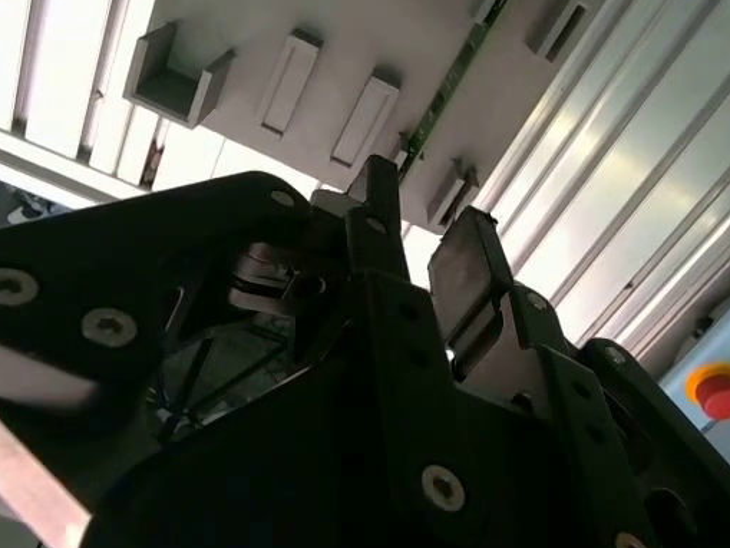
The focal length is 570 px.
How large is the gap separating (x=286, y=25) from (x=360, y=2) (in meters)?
0.04

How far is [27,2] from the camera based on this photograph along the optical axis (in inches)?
11.90

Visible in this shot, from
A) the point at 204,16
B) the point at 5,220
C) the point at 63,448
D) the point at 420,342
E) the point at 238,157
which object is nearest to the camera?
the point at 63,448

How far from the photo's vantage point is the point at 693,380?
36.9cm

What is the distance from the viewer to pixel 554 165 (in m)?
0.34

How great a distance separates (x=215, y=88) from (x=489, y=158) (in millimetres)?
157

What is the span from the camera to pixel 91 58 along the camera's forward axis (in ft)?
1.04

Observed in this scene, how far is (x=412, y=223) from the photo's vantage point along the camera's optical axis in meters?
0.35

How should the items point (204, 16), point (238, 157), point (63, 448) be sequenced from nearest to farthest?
point (63, 448)
point (204, 16)
point (238, 157)

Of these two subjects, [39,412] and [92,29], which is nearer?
[39,412]

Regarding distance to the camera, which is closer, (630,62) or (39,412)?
(39,412)

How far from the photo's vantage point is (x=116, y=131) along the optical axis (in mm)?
342

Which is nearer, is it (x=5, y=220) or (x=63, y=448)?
(x=63, y=448)

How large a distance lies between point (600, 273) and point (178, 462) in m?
0.36

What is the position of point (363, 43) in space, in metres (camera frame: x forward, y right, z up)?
(0.294, -0.001, 0.122)

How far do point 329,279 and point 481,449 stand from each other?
0.143 feet

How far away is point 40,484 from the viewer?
63mm

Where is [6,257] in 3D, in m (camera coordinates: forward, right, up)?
(0.071, -0.044, 0.002)

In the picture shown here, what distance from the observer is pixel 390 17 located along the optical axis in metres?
0.29

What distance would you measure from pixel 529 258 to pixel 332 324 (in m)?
0.30

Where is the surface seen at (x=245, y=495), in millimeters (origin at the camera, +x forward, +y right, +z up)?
(62, -13, -24)

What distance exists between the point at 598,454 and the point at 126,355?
6.4 centimetres

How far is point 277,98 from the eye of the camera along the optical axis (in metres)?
0.31
